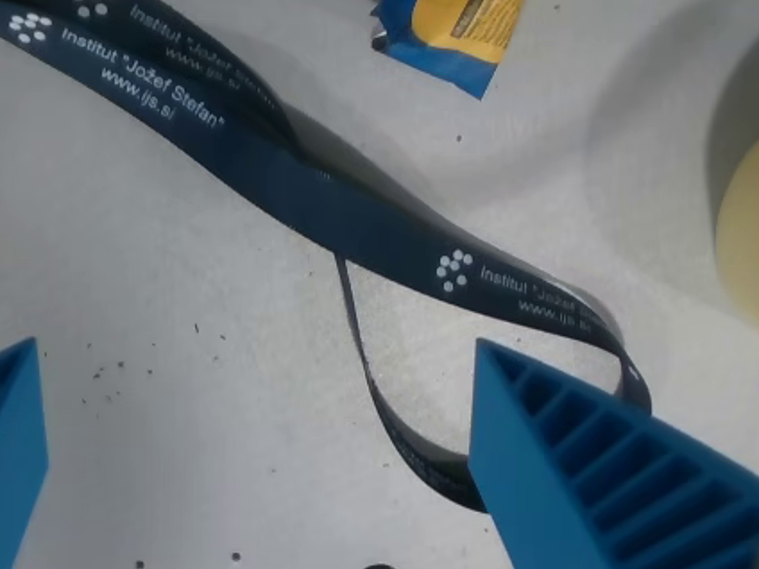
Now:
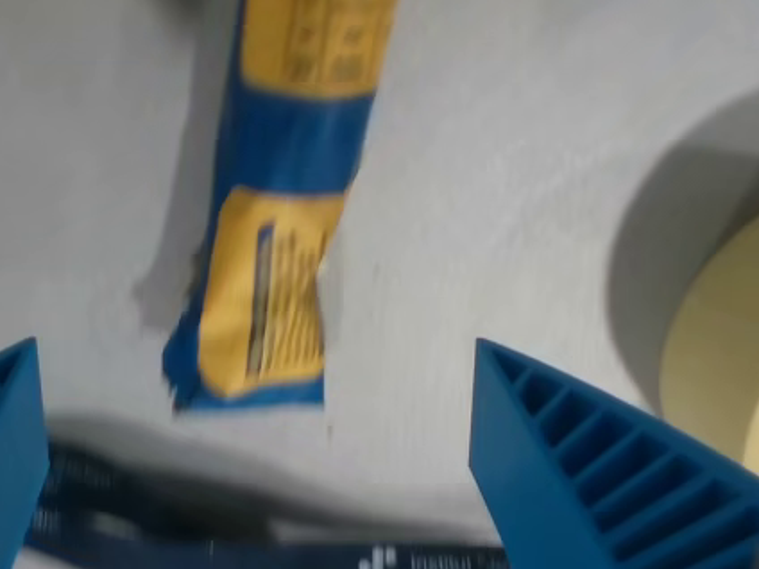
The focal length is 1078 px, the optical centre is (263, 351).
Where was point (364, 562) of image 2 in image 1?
[445, 257]
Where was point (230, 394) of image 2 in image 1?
[431, 44]
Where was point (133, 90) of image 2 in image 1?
out of view
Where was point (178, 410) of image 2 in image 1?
[376, 49]
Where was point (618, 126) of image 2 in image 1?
out of view
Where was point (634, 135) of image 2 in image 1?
out of view
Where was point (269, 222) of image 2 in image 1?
out of view
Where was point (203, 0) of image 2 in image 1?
out of view
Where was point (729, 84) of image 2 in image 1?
out of view
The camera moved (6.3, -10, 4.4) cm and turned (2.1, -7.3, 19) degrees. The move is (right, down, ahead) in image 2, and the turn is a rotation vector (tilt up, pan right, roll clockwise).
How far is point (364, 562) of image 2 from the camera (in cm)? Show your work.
Same point in image 1: (445, 257)
Lens distortion: small
With the camera's turn undone = (445, 257) rotated by (-2.1, 7.3, -19) degrees = (551, 216)
Disparity in y = 216 - 562 = -346 px
Pixels from centre = 216 - 351 = -135 px
Depth = (focal length · move down - pixels from centre · move ahead) / disparity = (1078 · (-10) - (-135) · 4.4) / (-346) = (-10780 - (-594)) / (-346) = -10186 / (-346) = 29.4 cm
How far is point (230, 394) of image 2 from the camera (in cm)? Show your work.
Same point in image 1: (431, 44)
Lens distortion: small
With the camera's turn undone = (431, 44) rotated by (-2.1, 7.3, -19) degrees = (465, 18)
Disparity in y = 18 - 394 = -376 px
Pixels from centre = 18 - 351 = -333 px
Depth = (focal length · move down - pixels from centre · move ahead) / disparity = (1078 · (-10) - (-333) · 4.4) / (-376) = (-10780 - (-1465.2)) / (-376) = -9314.8 / (-376) = 24.8 cm
